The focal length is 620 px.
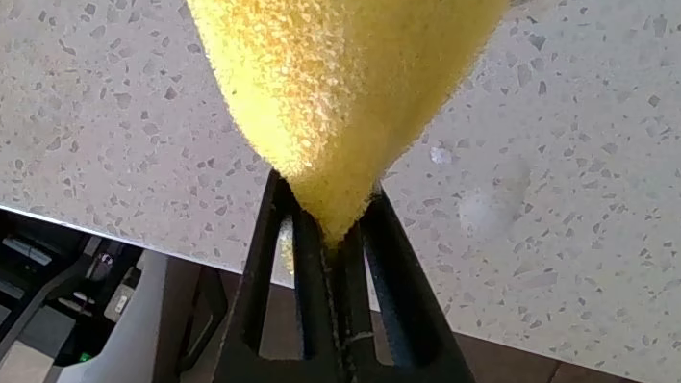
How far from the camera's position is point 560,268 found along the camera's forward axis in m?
0.221

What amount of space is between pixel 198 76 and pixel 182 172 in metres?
0.033

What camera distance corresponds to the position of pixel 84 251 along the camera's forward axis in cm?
88.8

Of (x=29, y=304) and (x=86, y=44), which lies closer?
(x=86, y=44)

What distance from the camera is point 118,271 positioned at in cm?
95.6

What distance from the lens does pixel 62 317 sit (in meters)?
0.974

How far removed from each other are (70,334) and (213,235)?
0.888 m

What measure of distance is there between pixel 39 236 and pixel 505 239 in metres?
0.805

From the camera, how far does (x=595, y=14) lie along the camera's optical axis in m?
0.193

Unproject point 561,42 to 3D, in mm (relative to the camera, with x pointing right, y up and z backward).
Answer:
(65, 44, -195)

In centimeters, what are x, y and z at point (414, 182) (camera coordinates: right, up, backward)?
(2.3, 0.3, -20.8)

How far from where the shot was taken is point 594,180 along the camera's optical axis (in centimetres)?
21.1

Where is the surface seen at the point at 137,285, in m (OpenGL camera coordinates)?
(-0.317, -0.147, -0.930)

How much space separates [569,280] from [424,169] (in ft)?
0.215

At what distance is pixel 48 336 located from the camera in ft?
3.179

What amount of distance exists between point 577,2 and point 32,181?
0.593 feet

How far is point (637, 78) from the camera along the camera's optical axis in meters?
0.200

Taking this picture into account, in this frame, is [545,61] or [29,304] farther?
[29,304]

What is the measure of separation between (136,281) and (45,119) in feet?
2.603

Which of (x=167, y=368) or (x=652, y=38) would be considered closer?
(x=652, y=38)

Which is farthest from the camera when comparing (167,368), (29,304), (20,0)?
(167,368)

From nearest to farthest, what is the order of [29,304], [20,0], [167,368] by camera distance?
[20,0]
[29,304]
[167,368]

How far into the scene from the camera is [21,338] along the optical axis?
3.150ft
